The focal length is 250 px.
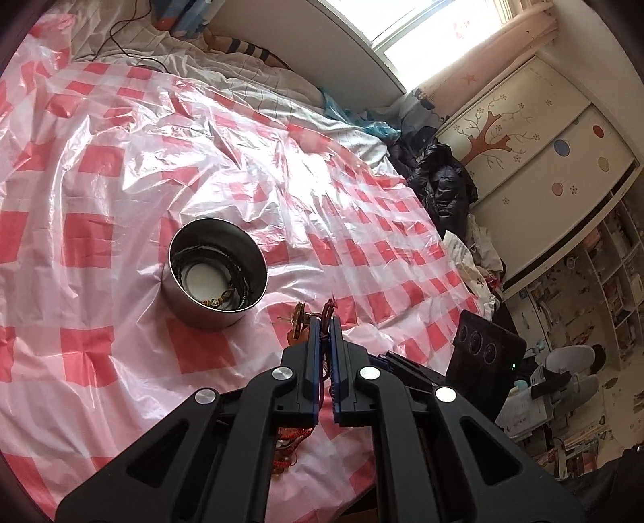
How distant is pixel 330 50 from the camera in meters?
0.837

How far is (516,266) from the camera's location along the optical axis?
1241 millimetres

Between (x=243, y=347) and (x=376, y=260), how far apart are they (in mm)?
347

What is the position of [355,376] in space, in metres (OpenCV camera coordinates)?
(0.012, 0.039, 0.078)

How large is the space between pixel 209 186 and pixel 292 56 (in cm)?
94.9

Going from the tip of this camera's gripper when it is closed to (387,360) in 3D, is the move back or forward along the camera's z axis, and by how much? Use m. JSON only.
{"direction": "forward", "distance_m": 0.096}

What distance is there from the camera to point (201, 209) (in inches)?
10.59

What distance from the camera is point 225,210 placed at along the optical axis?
0.972 feet

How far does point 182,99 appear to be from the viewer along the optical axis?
0.358 metres

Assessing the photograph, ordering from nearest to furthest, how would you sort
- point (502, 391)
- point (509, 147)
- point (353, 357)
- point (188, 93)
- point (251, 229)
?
point (353, 357), point (502, 391), point (251, 229), point (188, 93), point (509, 147)

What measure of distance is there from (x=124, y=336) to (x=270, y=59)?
3.608ft

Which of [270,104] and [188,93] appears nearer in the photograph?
[188,93]

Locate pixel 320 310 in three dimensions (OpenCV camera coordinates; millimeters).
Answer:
(1, 60, 301)

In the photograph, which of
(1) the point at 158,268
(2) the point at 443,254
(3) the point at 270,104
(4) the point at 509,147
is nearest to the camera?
(1) the point at 158,268

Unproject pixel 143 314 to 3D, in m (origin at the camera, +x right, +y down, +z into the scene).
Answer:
(-0.149, 0.045, 0.168)

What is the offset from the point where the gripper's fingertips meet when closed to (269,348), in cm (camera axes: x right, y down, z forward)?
(-5.0, 5.2, 10.5)

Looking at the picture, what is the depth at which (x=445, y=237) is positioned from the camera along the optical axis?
0.904 m

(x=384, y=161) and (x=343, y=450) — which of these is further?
(x=384, y=161)

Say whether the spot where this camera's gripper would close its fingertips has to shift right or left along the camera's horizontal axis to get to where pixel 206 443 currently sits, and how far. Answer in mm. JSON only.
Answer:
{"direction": "left", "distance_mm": 31}

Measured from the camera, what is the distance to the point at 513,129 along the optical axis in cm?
118.1

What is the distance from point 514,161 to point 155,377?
77.52 inches

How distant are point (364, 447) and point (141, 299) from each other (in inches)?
10.66

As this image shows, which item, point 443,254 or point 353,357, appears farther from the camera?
point 443,254

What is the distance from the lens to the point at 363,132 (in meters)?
1.011

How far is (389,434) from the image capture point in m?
0.050

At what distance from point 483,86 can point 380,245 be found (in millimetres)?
1457

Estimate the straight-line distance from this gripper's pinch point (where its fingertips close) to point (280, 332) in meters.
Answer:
0.139
